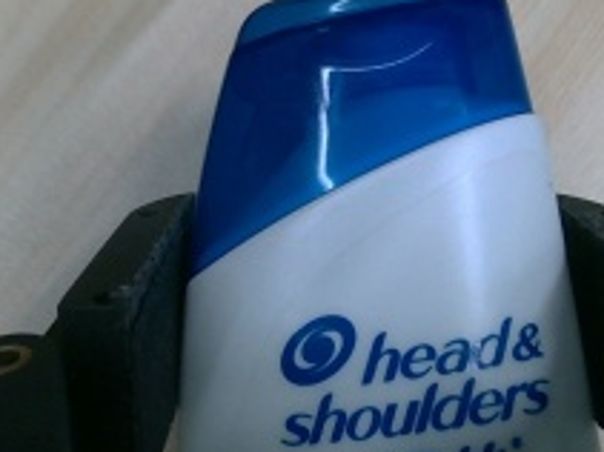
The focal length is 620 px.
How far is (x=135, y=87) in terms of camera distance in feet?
0.402

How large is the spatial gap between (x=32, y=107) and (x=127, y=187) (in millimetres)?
25

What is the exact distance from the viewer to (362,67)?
77 millimetres

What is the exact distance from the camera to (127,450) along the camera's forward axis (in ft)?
0.232

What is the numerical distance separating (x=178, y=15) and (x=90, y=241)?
1.91 inches

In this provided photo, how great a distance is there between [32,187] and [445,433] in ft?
0.290

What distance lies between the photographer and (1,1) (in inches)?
4.88

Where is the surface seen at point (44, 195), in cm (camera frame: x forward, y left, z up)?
(11.9, 4.9, 0.6)

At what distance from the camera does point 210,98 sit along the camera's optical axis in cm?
12.3

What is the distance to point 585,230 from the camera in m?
0.084

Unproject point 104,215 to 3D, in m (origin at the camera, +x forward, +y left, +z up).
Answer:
(0.119, 0.037, 0.002)

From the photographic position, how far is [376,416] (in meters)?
0.071

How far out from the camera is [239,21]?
0.125 metres
